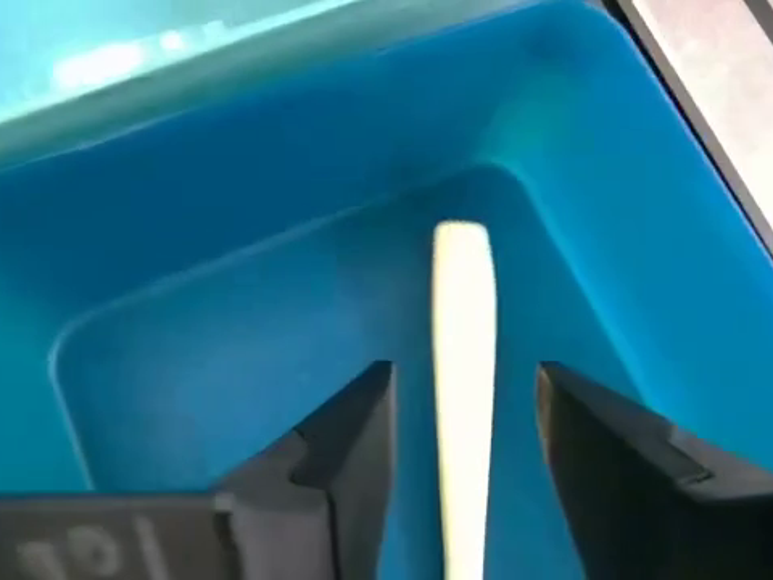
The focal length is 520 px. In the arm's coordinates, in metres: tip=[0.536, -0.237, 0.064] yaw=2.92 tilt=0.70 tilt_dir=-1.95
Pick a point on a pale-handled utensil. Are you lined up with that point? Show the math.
Pale-handled utensil: pixel (462, 324)
Where the gripper would land if lowered vertically: (445, 398)
Offset right in the picture ≈ 0.004 m
Offset up in the picture ≈ 0.020 m
Picture right, in the arm's axes = (cos(yaw), sin(yaw)) = (cos(2.92), sin(2.92)) = (-0.976, 0.220)
Picture up, in the arm's axes = (-sin(yaw), cos(yaw)) = (-0.220, -0.976)
Move = offset right × picture right + offset up × picture up = 0.004 × (-0.976, 0.220) + 0.020 × (-0.220, -0.976) = (-0.008, -0.019) m
New position = tip + move = (0.536, -0.237) + (-0.008, -0.019) = (0.528, -0.256) m
Length of the move = √((-0.008)² + (-0.019)²) = 0.021 m
Lined up (within 0.02 m)? 0.021 ≥ 0.02, so no
